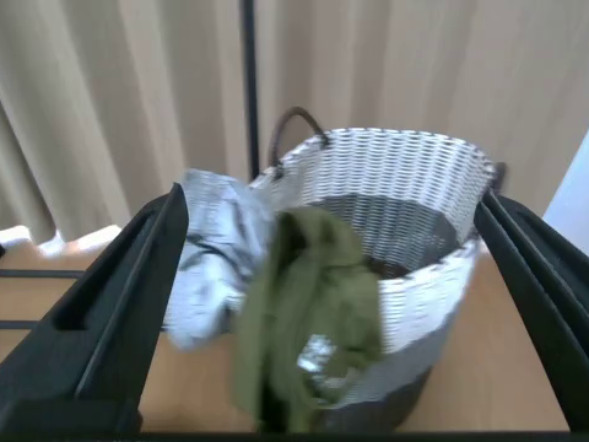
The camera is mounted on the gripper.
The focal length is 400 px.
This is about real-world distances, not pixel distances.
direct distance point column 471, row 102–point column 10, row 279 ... 119 centimeters
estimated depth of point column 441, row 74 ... 91 centimeters
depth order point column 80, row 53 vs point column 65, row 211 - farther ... point column 65, row 211
